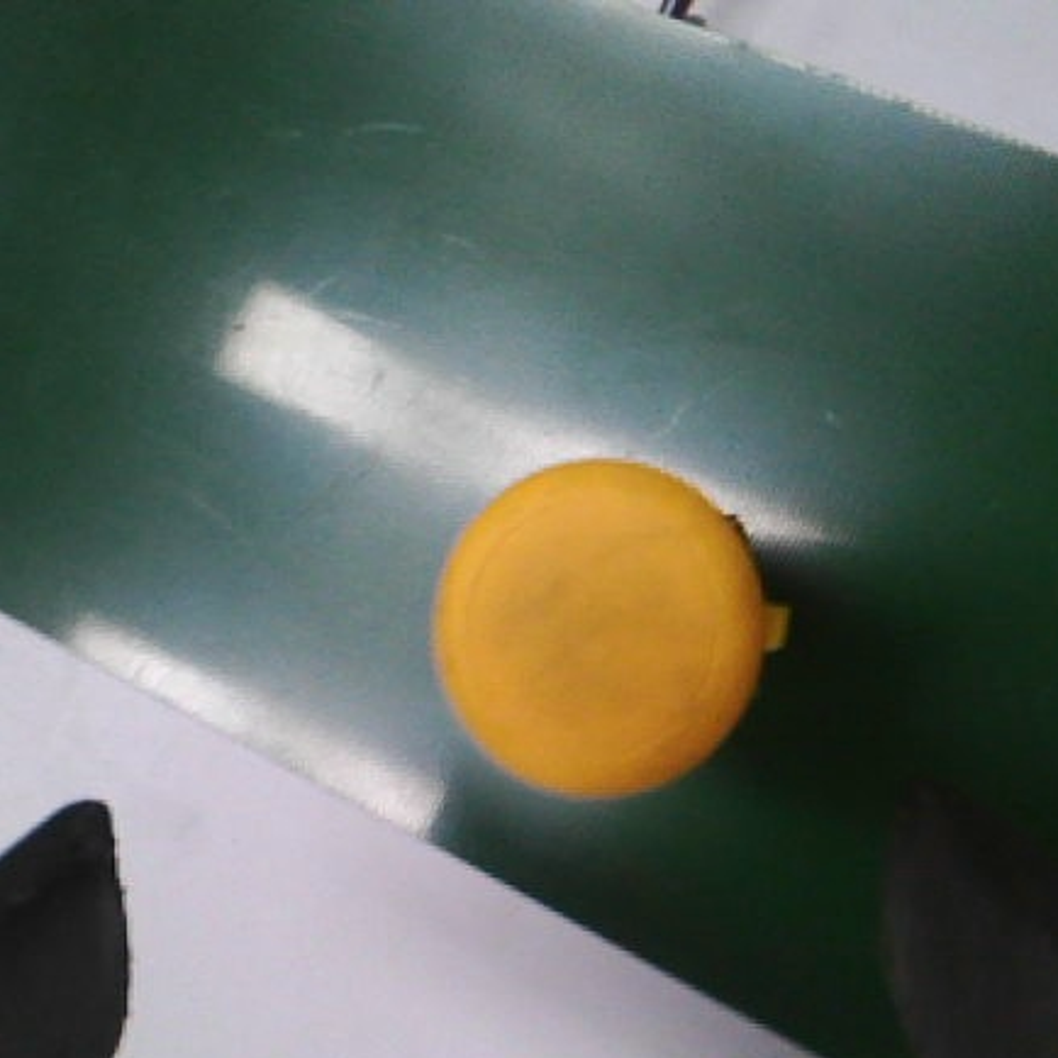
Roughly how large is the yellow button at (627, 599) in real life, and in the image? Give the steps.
Actual size ≈ 3.5 cm
Edges: (482, 745), (718, 509)
Apparent size = sqrt((718 - 482)^2 + (745 - 509)^2) = 334 px
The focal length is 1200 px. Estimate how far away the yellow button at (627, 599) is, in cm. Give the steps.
Distance = focal length * actual size / apparent size = 1200 * 3.5 / 334 = 12.6 cm
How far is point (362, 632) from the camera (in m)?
0.219
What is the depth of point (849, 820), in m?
0.201
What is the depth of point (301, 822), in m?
0.296
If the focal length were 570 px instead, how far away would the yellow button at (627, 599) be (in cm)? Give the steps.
Distance = focal length * actual size / apparent size = 570 * 3.5 / 334 = 6.0 cm
